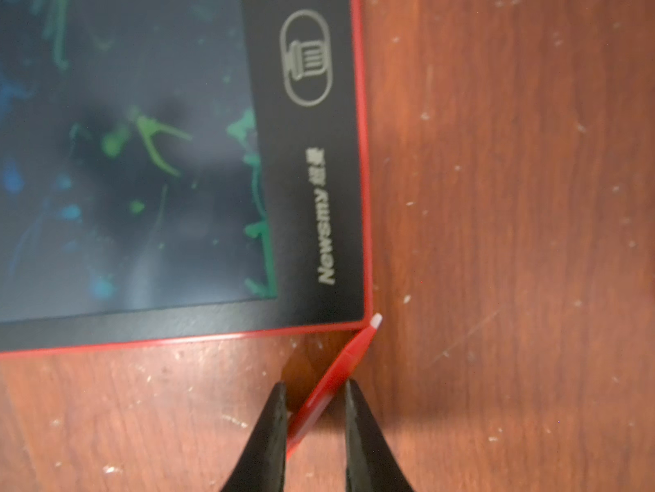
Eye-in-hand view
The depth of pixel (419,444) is 0.100 metres.
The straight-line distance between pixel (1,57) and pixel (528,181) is 0.147 metres.
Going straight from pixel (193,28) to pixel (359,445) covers 0.107 metres.
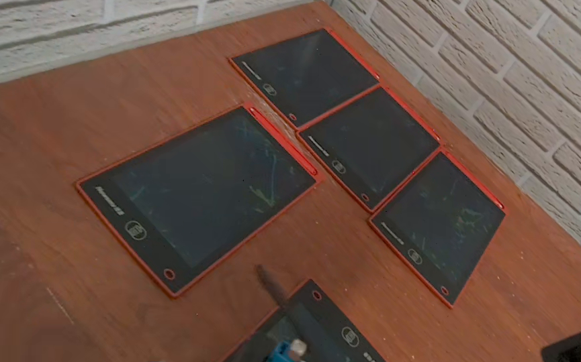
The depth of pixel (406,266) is 0.544 metres.
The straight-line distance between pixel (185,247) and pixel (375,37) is 0.511 metres.
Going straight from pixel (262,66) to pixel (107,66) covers 0.189 metres.
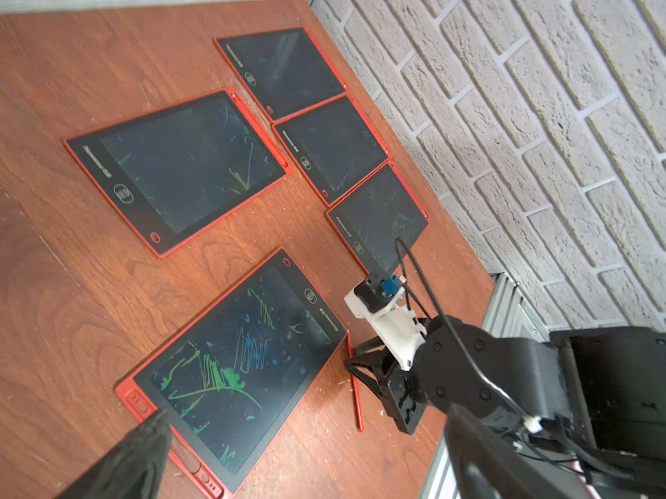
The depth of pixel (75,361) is 0.216 metres.
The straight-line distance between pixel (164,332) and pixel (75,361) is 0.068 metres.
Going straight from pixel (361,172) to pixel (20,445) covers 0.493 metres.
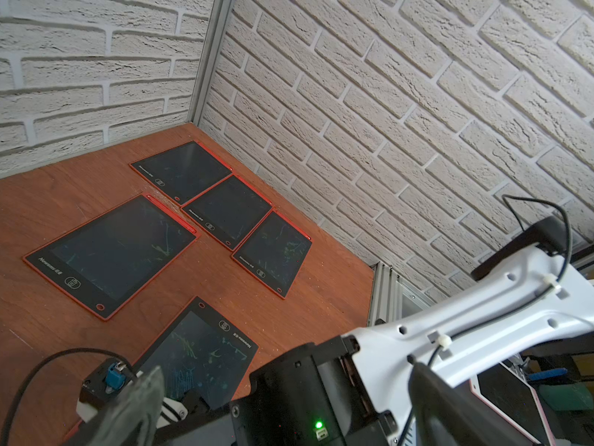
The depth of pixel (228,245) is 0.529 metres.
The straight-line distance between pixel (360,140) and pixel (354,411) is 0.576 metres.
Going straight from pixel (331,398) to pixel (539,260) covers 0.200 metres.
